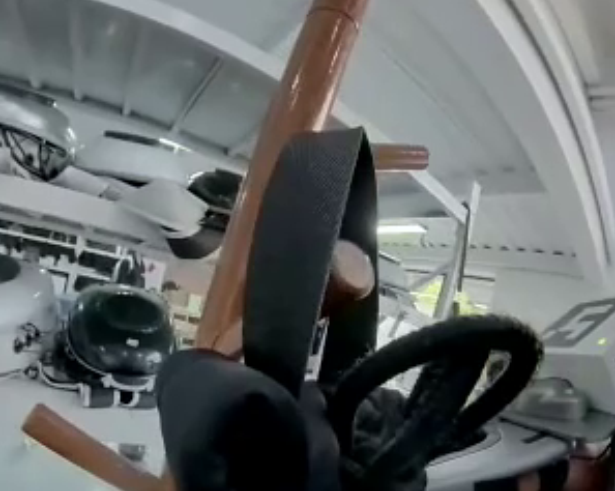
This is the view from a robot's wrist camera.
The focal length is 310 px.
**Need to know the nearer one: pixel (19, 189) or pixel (201, 148).**
pixel (19, 189)

**Pixel (386, 286) closer than pixel (77, 390)? Write 1 for yes and 0 for no.**
0

**Pixel (481, 266) farther than pixel (71, 214) by?**
437.3cm

**For this image, is pixel (81, 152) less than 30cm away from the camera? Write 1 for yes and 0 for no.**
0

**Estimate how far pixel (201, 148) lies from pixel (386, 286) in the physical scene.**
89.8cm

**For the log: distance between pixel (19, 189) and pixel (481, 266)?**
552.1cm

